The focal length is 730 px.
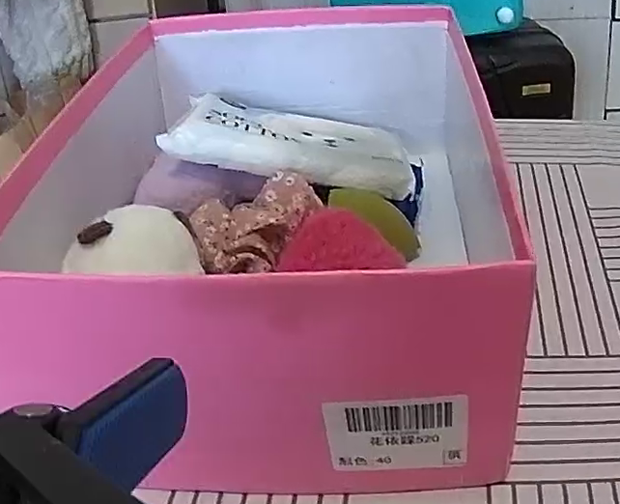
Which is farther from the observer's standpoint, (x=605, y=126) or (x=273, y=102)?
(x=605, y=126)

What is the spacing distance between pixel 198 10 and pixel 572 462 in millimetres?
1324

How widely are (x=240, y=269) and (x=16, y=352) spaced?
13.0 centimetres

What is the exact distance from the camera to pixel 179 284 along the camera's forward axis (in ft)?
0.676

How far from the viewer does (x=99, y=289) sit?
0.691 feet

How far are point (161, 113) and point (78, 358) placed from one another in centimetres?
26.9

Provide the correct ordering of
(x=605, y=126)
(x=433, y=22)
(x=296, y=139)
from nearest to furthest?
1. (x=296, y=139)
2. (x=433, y=22)
3. (x=605, y=126)

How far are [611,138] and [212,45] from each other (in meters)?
0.286

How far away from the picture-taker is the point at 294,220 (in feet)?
1.100

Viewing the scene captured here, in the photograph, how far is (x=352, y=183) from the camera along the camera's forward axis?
0.374 meters

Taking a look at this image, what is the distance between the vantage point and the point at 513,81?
998mm

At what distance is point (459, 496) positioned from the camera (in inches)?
10.09

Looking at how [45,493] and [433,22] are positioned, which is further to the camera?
[433,22]

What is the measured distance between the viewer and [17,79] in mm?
1230

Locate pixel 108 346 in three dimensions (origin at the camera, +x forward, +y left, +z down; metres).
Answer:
(0.224, 0.065, 0.030)

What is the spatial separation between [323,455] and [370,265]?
10.6 centimetres

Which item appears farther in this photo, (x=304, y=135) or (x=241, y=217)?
(x=304, y=135)

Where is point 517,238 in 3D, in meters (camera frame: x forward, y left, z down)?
(0.216, -0.063, -0.004)

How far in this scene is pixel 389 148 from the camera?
0.404 meters

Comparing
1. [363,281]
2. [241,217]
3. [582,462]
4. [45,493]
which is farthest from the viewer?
[241,217]

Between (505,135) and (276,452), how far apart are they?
0.330 m

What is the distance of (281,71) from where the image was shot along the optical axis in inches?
17.69

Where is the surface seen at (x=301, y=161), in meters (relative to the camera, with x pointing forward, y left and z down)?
(0.372, 0.005, -0.047)
